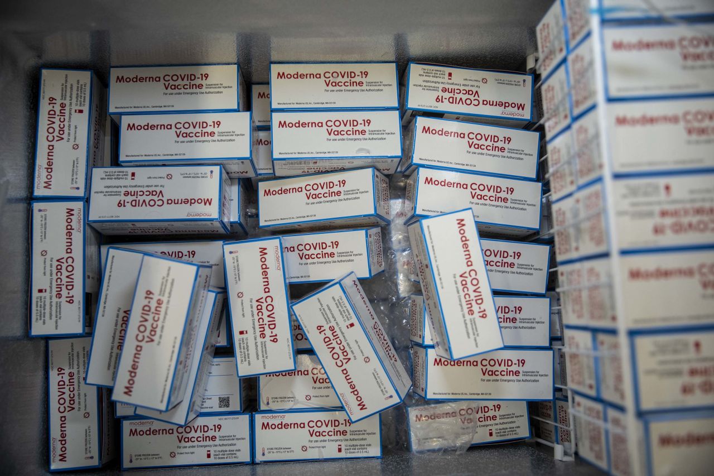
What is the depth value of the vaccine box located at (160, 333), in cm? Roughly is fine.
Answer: 54
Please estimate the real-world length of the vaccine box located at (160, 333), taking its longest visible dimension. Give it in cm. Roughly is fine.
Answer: 14
